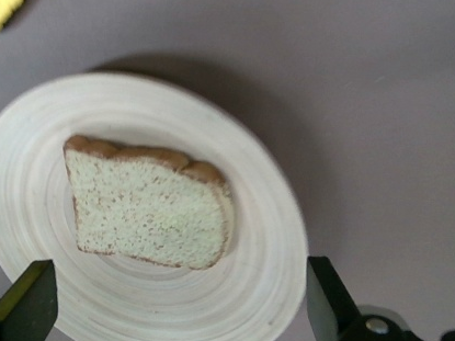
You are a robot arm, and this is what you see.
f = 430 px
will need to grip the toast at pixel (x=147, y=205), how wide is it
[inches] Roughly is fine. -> approx. 5 inches
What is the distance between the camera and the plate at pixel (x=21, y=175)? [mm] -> approx. 370 millimetres
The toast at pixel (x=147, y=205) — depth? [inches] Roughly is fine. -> approx. 14 inches
